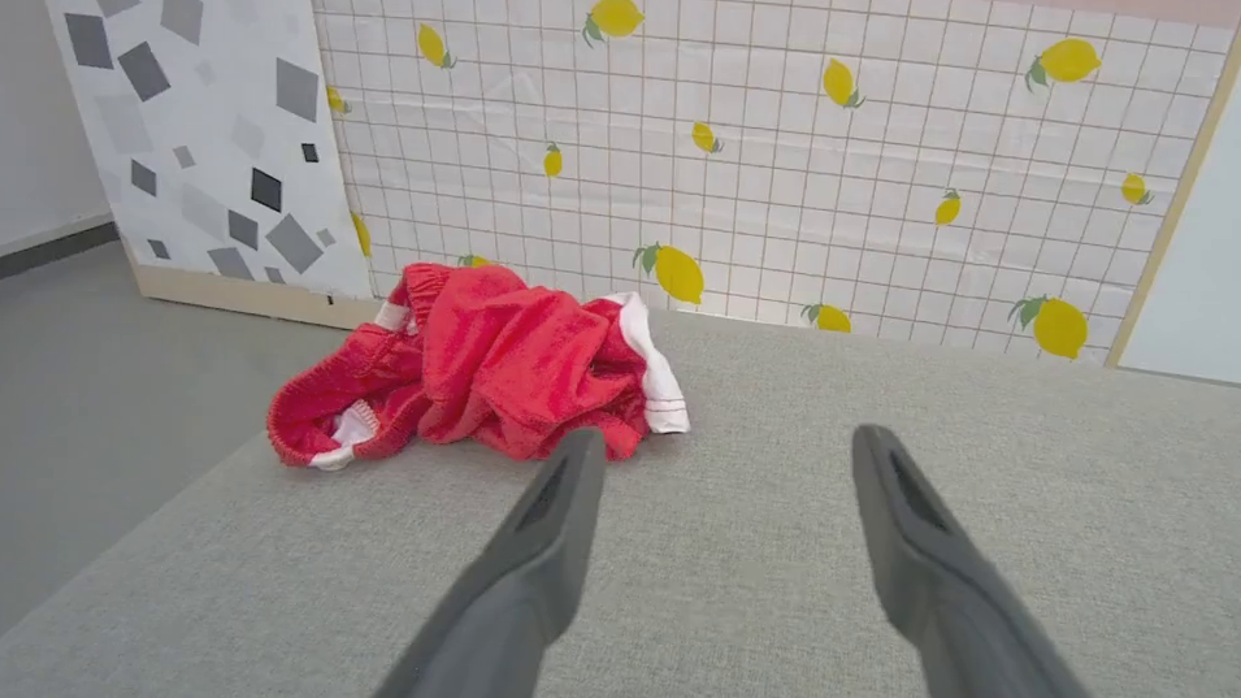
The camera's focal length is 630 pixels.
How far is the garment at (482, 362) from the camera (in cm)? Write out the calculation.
Actual size ≈ 17.5 cm
Edge pixels: (311, 368), (662, 356)
Size in pixels = √((662 − 311)² + (368 − 356)²) = 351 px
Depth = focal length × actual size / size in pixels = 630 × 17.5 / 351 = 31.4 cm
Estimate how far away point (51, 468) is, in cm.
85.3
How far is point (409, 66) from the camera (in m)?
0.928
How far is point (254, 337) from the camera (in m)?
1.199
